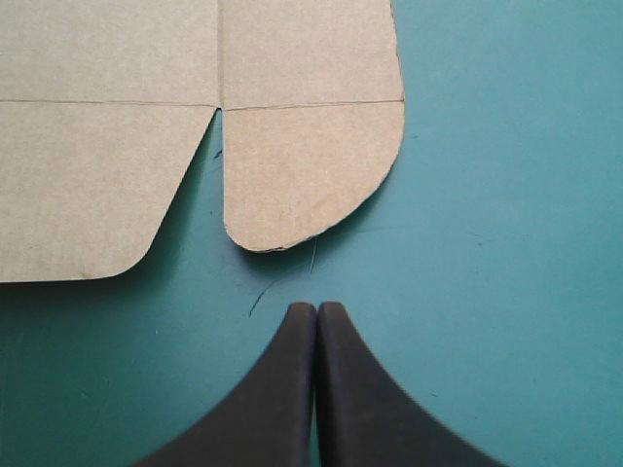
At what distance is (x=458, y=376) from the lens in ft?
0.628

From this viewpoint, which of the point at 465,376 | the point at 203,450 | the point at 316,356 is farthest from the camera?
the point at 465,376

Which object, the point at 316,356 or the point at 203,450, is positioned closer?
the point at 203,450

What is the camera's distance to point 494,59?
9.88 inches

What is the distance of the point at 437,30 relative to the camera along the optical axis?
256 mm

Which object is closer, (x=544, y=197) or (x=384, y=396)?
(x=384, y=396)

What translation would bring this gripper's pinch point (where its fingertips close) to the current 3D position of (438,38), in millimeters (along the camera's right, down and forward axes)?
(66, -123, 132)

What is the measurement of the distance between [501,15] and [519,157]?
85mm

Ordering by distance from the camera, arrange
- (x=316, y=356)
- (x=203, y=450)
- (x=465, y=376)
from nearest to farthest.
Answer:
1. (x=203, y=450)
2. (x=316, y=356)
3. (x=465, y=376)

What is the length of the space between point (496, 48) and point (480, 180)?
7.8 cm

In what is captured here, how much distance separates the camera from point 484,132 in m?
0.237

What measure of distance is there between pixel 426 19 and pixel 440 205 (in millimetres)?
107

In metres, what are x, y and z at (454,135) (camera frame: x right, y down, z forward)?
(0.070, -0.037, 0.236)

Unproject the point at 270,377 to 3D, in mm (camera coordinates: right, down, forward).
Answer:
(-7, 29, 83)

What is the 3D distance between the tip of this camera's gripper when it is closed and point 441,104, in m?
0.161

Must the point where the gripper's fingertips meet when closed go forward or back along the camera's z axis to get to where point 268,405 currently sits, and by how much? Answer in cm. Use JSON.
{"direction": "back", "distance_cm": 4.8}

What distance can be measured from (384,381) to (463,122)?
0.183 m

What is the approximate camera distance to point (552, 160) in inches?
8.97

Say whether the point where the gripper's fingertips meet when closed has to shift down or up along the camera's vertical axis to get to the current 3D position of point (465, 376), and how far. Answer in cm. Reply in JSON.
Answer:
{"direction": "down", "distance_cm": 3.3}

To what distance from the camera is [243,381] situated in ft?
0.271

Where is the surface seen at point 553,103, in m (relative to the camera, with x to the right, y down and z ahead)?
(0.121, -0.053, 0.241)

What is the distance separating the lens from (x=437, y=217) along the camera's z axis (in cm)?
21.8

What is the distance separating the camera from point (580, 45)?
25.4 centimetres

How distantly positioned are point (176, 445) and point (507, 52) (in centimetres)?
25.2

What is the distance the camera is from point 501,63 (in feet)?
0.821

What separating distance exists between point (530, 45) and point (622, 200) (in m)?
0.094

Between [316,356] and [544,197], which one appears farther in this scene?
[544,197]
